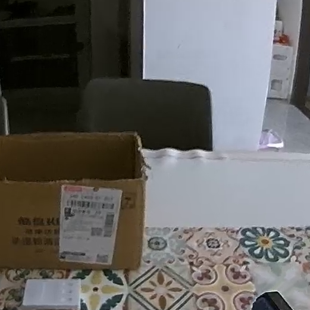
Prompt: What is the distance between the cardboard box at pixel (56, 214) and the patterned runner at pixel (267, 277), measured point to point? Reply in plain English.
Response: Roughly 32.1 cm in a straight line.

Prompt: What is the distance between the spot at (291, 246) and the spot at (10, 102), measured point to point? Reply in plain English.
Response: Roughly 323.3 cm in a straight line.

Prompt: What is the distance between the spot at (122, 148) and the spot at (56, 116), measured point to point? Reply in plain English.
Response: Roughly 257.6 cm in a straight line.

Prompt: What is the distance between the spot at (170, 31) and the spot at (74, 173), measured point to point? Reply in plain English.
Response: Roughly 115.6 cm in a straight line.

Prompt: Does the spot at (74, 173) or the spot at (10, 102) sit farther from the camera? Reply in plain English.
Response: The spot at (10, 102), I'd say.

